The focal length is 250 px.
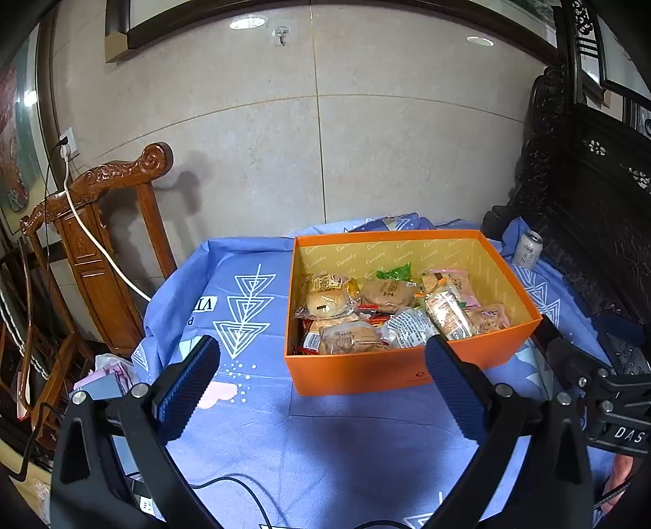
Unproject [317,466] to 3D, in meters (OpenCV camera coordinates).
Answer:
(-0.006, 0.243, 0.236)

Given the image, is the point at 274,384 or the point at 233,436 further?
the point at 274,384

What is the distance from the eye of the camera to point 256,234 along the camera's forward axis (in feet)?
1.902

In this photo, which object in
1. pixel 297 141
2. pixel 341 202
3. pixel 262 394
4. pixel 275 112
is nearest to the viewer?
pixel 262 394

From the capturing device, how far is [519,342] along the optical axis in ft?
0.852

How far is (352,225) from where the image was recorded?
1.802ft

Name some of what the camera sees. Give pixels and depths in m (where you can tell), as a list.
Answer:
- orange box [358,372]: 0.263 m
- blue patterned cloth [252,431]: 0.272 m
- carved wooden chair [102,228]

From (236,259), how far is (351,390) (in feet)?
1.275

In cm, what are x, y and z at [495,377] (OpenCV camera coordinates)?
(27.0, 17.2, 29.3)

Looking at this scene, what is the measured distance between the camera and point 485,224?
1.649ft

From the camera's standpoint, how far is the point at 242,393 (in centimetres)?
31.8

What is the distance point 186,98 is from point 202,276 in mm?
379

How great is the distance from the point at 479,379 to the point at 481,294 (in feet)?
1.329

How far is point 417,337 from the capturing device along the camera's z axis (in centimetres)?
27.4

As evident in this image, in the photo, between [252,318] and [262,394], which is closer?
[262,394]

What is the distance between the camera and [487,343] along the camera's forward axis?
243mm

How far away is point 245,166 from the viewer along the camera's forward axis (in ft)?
1.551

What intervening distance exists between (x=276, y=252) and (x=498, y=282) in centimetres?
46.0
